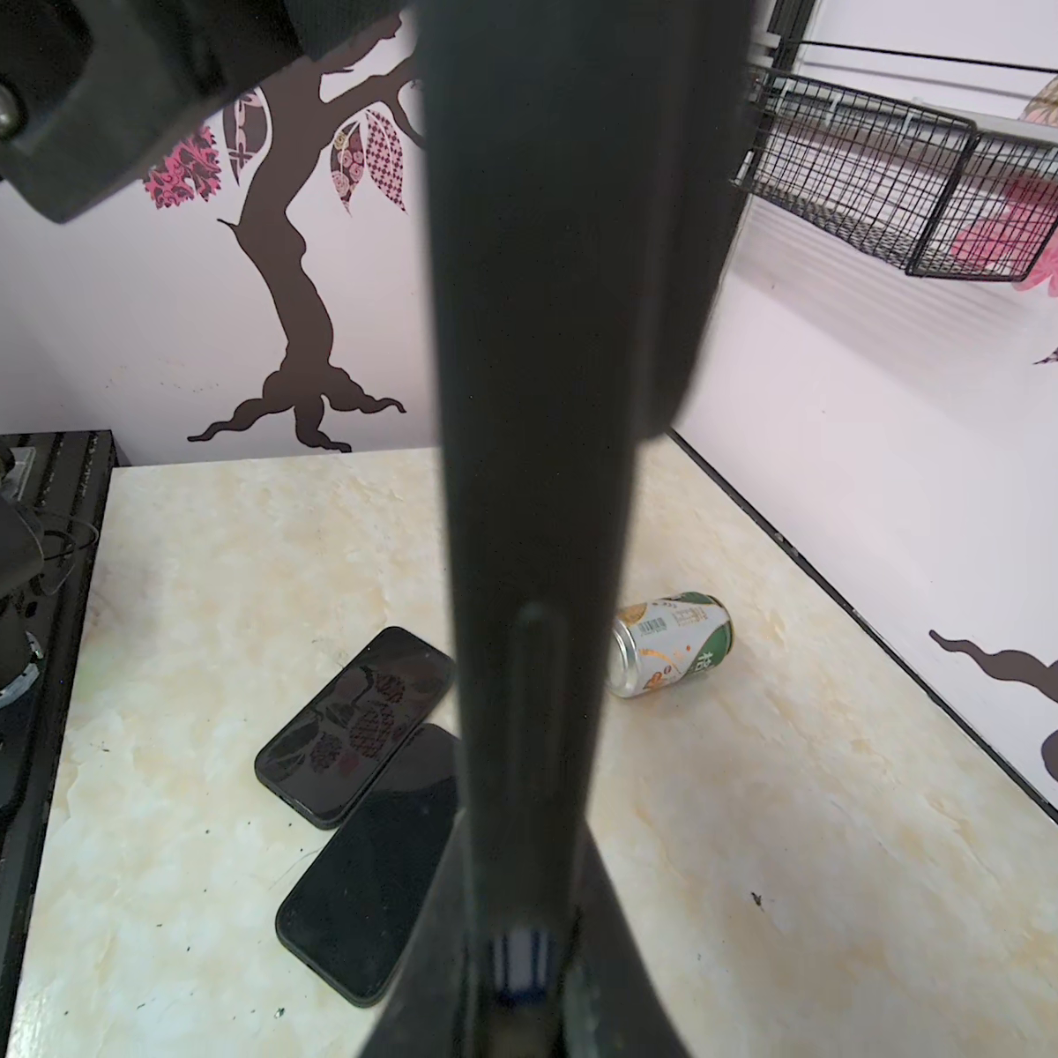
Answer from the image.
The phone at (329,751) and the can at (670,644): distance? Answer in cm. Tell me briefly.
Estimated: 26.6 cm.

